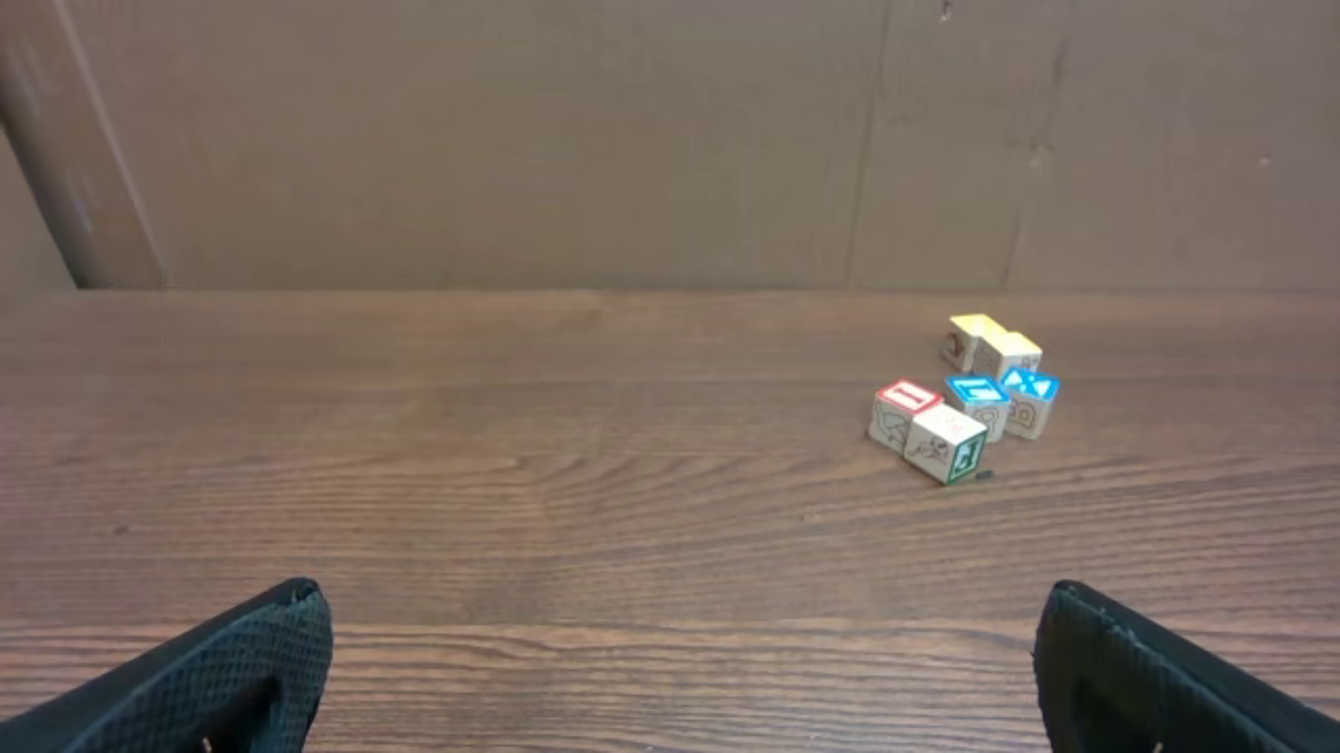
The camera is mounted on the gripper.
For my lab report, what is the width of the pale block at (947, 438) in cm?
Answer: 4.1 centimetres.
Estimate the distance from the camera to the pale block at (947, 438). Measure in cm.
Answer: 37.2 centimetres.
